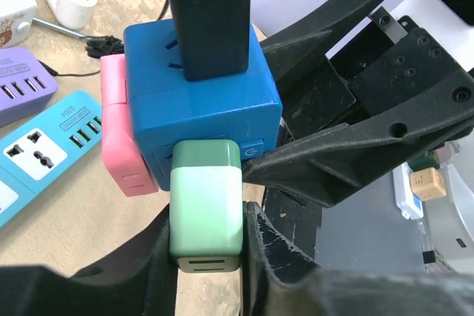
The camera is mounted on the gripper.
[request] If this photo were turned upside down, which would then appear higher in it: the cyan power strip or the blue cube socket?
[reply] the cyan power strip
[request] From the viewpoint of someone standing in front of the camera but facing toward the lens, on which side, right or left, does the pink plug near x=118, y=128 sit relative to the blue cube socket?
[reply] right
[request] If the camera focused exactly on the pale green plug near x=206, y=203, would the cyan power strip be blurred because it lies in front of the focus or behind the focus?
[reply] behind the focus
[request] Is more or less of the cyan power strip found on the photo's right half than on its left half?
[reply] less
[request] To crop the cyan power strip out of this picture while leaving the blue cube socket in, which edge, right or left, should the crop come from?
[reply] left
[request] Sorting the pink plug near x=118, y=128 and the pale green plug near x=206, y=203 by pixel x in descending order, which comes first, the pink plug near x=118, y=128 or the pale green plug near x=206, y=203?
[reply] the pale green plug
